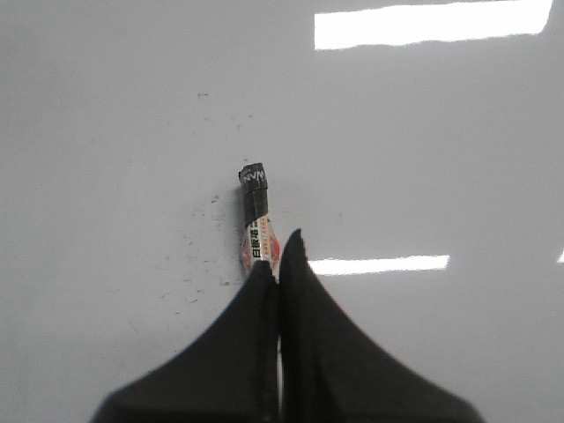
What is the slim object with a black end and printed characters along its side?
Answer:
It looks like a whiteboard marker.
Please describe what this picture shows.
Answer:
A black-capped marker with printed writing lies on a pale surface with small dark marks and bright light reflections, while a dark, blurry pointed shape, probably the gripper, rises from the bottom edge.
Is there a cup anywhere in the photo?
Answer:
No, there isn't one.
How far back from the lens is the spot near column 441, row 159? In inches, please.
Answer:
14.0
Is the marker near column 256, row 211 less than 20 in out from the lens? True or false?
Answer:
True.
